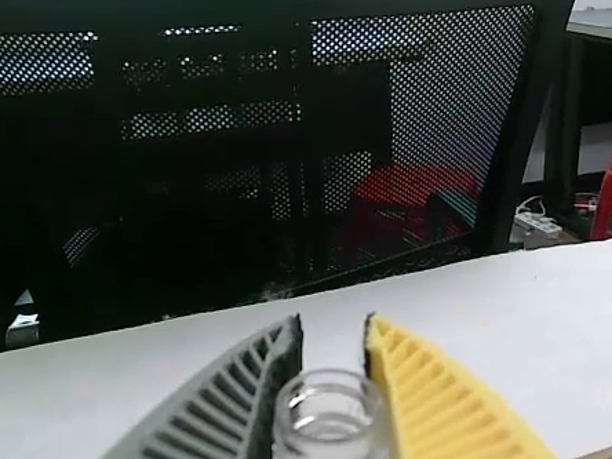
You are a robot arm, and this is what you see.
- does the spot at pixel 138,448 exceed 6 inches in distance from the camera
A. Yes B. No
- B
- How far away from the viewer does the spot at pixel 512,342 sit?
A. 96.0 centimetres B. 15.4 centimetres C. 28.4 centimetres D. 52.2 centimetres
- C
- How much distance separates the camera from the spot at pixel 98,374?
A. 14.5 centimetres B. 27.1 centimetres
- B
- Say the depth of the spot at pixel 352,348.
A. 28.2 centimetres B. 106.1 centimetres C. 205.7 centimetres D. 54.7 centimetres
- A
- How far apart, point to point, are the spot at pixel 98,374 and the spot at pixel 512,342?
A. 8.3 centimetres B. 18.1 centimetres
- B
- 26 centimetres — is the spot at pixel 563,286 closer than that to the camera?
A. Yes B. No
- B
